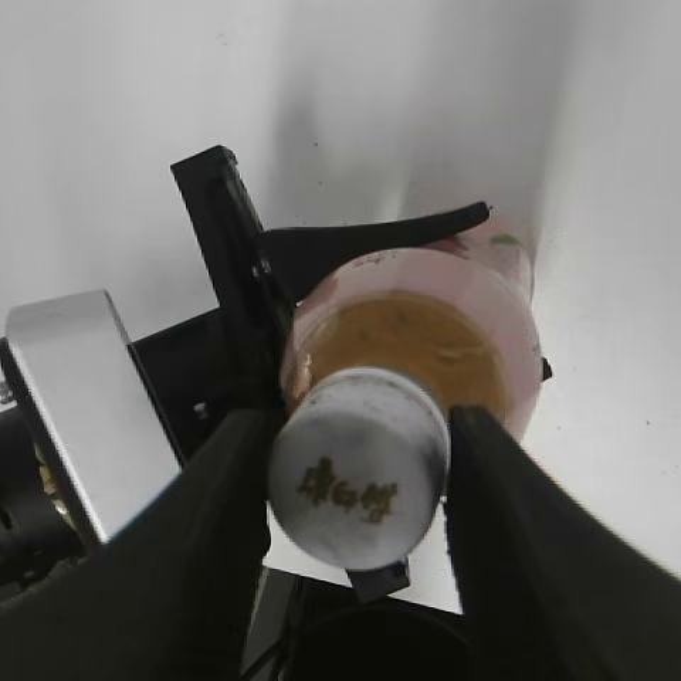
Q: Direction in the image for moving the bottle to the white cap at (358, 467)? Answer up or down.
A: Down
Q: Can you confirm whether the white cap at (358, 467) is wider than 1.7 in? Return a boolean.
A: False
